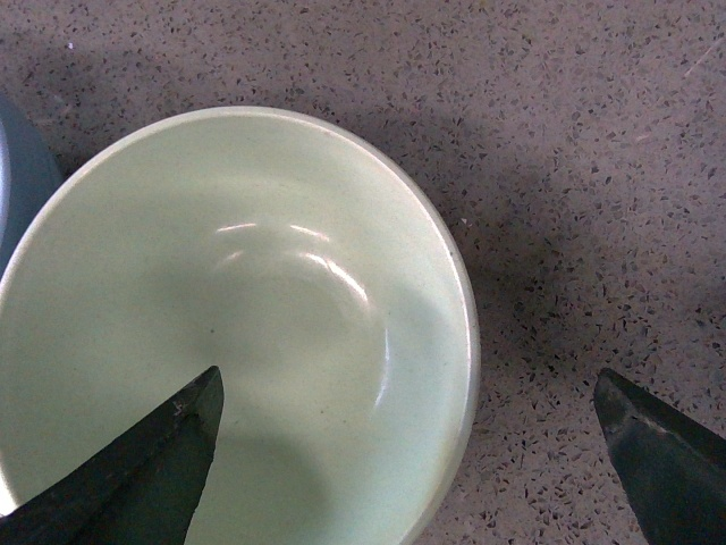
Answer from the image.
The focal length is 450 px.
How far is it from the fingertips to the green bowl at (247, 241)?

0.094 meters.

